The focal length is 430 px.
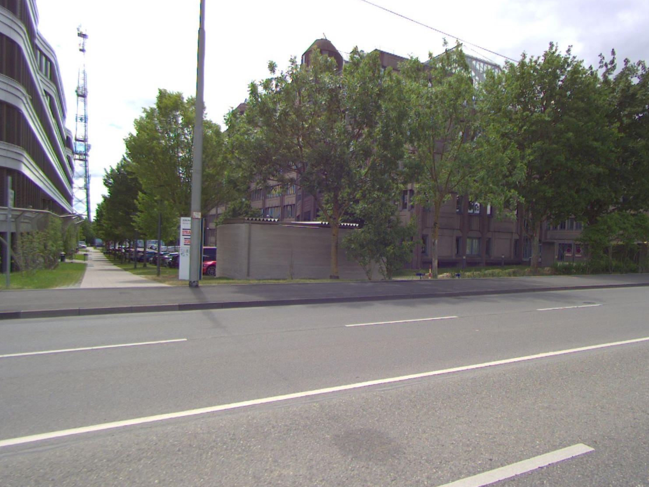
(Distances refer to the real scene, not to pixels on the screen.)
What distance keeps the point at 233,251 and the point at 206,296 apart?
25.4 feet

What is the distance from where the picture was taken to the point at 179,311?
9.53 metres

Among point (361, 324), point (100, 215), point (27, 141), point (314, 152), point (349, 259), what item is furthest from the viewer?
point (100, 215)

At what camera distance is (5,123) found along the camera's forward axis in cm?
2509

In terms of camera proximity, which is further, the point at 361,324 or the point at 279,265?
the point at 279,265

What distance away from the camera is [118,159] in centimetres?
3168

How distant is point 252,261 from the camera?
696 inches

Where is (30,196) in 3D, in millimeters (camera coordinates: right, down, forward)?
(-21527, -3324, 32079)

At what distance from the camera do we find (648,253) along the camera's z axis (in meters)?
33.7

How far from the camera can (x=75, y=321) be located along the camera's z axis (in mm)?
8251

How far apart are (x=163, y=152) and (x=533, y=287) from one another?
15.1m

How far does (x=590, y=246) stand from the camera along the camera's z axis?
25954 millimetres

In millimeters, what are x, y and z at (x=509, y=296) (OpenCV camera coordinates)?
(5824, 1596, 13432)

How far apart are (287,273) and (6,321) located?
9.80 meters

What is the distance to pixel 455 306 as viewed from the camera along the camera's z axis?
11048mm

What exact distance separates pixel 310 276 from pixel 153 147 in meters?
7.78

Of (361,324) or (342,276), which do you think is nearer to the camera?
(361,324)

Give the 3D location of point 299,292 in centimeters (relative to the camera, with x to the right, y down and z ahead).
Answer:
(-68, 132, 1199)

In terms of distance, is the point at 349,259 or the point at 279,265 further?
the point at 349,259

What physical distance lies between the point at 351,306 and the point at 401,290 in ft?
10.6

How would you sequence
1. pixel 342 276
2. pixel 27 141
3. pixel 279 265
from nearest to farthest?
pixel 342 276 < pixel 279 265 < pixel 27 141

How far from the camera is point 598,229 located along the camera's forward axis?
25.6 metres

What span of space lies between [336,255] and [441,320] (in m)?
11.1
